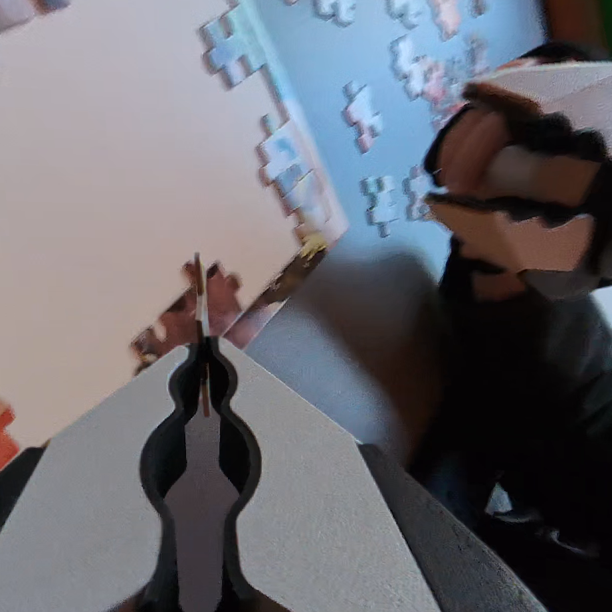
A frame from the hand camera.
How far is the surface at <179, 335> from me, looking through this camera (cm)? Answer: 25.0 cm.
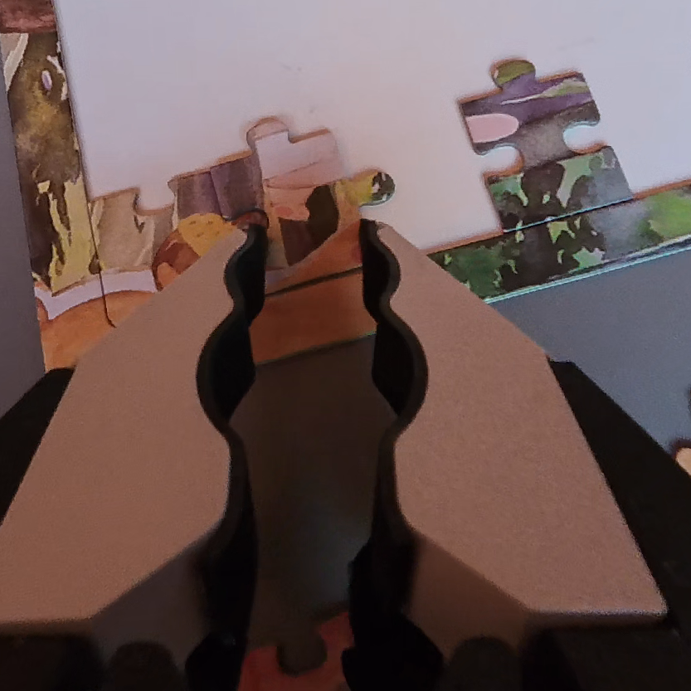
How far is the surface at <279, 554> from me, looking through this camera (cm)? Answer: 14.2 cm.
